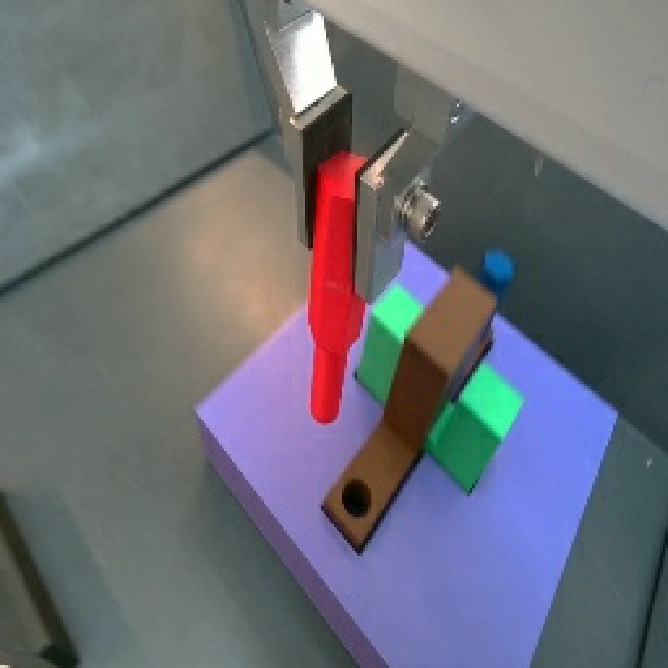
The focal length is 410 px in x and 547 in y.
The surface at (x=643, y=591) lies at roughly 308 mm from the camera.
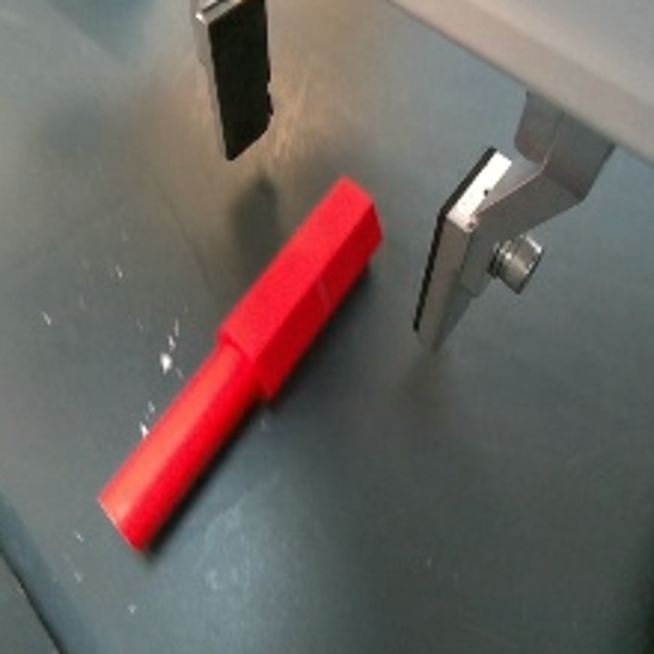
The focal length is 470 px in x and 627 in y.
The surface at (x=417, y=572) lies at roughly 124 mm from the camera.
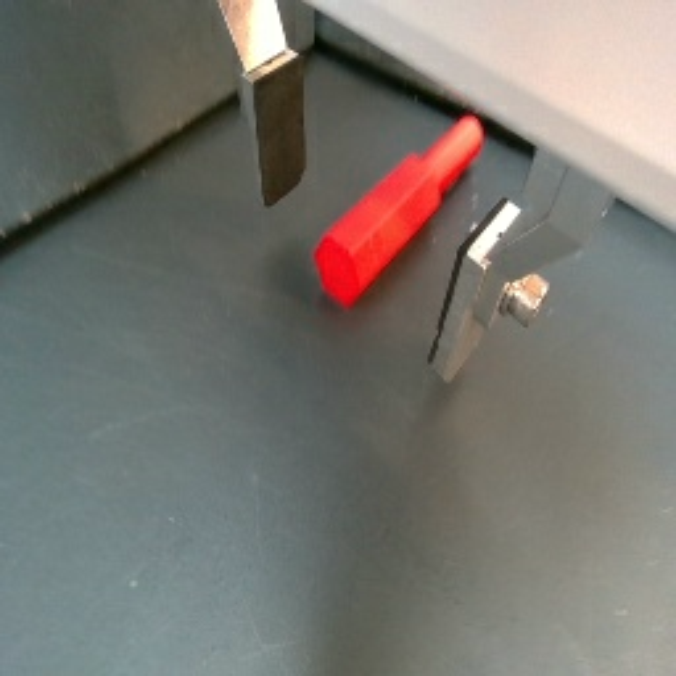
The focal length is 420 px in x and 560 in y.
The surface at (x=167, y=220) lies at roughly 179 mm from the camera.
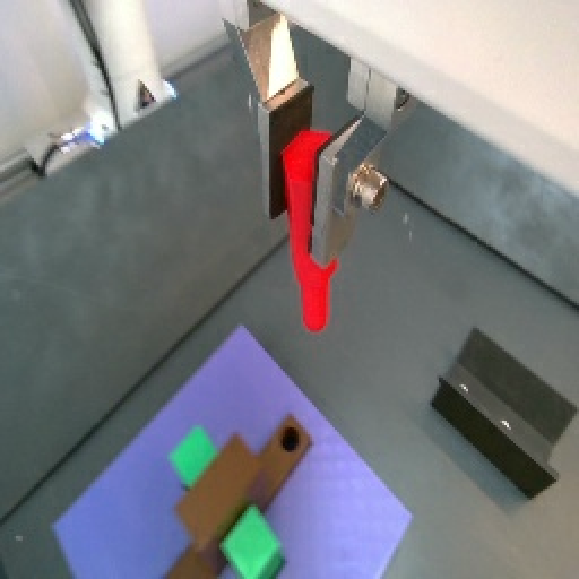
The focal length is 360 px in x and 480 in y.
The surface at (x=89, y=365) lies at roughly 411 mm from the camera.
